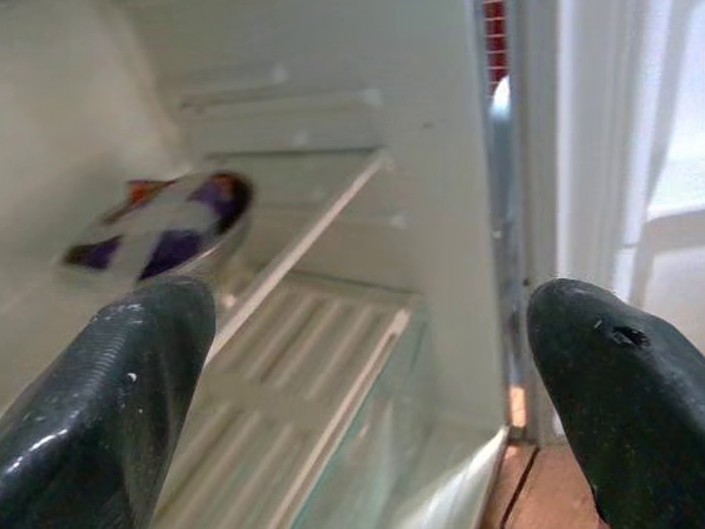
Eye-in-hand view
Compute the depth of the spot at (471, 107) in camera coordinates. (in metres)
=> 0.407 m
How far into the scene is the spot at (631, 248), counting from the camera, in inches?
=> 14.2 in
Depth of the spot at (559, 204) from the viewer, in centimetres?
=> 42.1 cm
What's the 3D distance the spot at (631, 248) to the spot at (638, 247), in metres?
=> 0.007 m
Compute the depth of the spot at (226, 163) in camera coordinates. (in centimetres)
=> 55.8 cm
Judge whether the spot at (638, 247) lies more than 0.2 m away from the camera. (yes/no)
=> Yes
